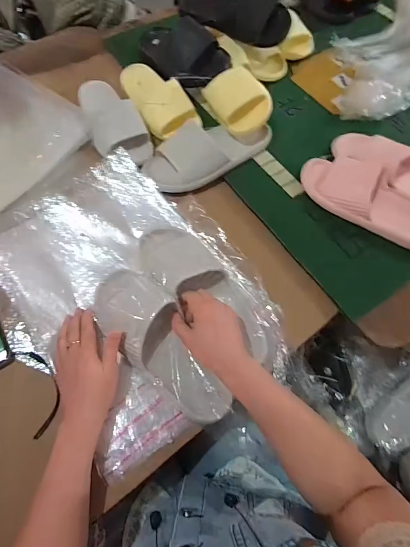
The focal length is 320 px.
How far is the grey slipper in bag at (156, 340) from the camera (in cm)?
46.6
